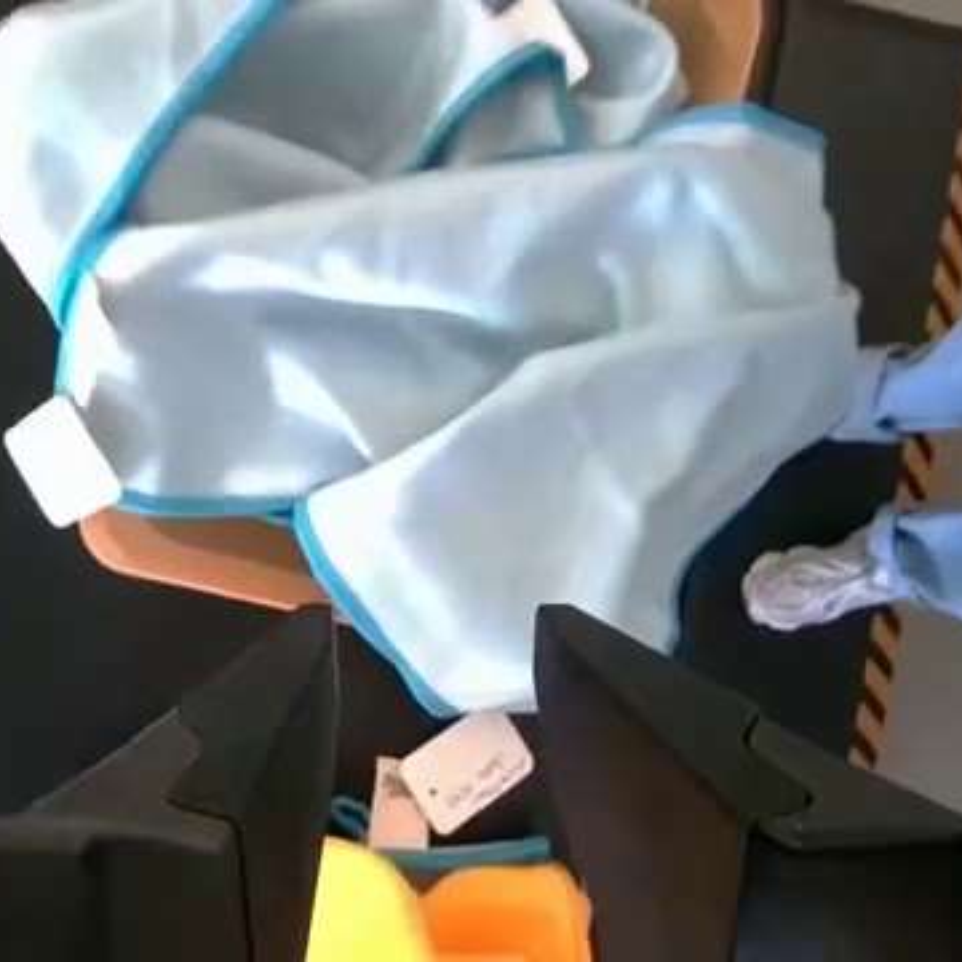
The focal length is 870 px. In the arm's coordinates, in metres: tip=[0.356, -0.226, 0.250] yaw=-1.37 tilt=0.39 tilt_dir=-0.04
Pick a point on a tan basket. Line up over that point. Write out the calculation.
Tan basket: pixel (177, 546)
Spot straight below the gripper: (342, 567)
Offset right in the image ≈ -0.055 m
Offset up in the image ≈ 0.006 m
Image right, in the arm's axes = (cos(yaw), sin(yaw)) = (cos(-1.37), sin(-1.37)) = (0.199, -0.980)
Image up, in the arm's axes = (-sin(yaw), cos(yaw)) = (0.980, 0.199)
Move = offset right · image right + offset up · image up = -0.055 · (0.199, -0.980) + 0.006 · (0.980, 0.199) = (-0.005, 0.055) m
Goal = tip + move = (0.356, -0.226) + (-0.005, 0.055) = (0.351, -0.171) m
Distance to move = √((-0.005)² + 0.055²) = 0.055 m
Lined up before the move (within 0.02 m)? 0.055 ≥ 0.02, so no
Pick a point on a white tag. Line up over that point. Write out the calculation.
White tag: pixel (460, 776)
Spot straight below the gripper: (342, 567)
Offset right in the image ≈ 0.053 m
Offset up in the image ≈ -0.089 m
Image right, in the arm's axes = (cos(yaw), sin(yaw)) = (cos(-1.37), sin(-1.37)) = (0.199, -0.980)
Image up, in the arm's axes = (-sin(yaw), cos(yaw)) = (0.980, 0.199)
Move = offset right · image right + offset up · image up = 0.053 · (0.199, -0.980) + (-0.089) · (0.980, 0.199) = (-0.077, -0.070) m
Goal = tip + move = (0.356, -0.226) + (-0.077, -0.070) = (0.279, -0.296) m
Distance to move = √((-0.077)² + (-0.070)²) = 0.104 m
Lined up before the move (within 0.02 m)? 0.104 ≥ 0.02, so no
